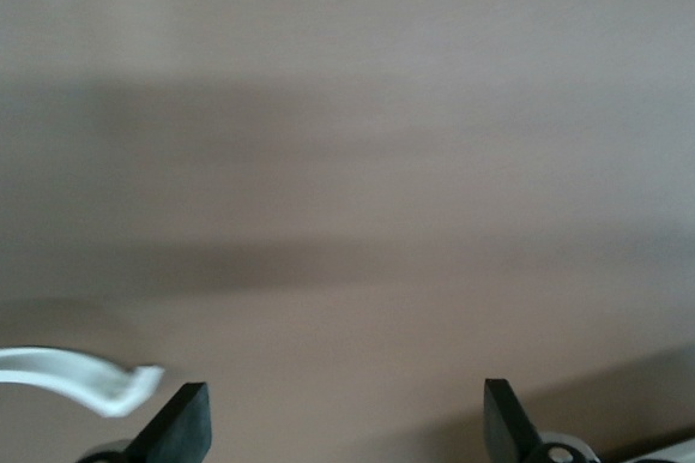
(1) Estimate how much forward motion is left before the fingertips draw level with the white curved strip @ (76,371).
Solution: 112 millimetres
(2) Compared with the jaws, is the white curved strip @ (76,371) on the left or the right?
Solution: left
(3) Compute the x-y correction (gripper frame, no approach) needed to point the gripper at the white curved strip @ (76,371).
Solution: left by 174 millimetres and down by 43 millimetres
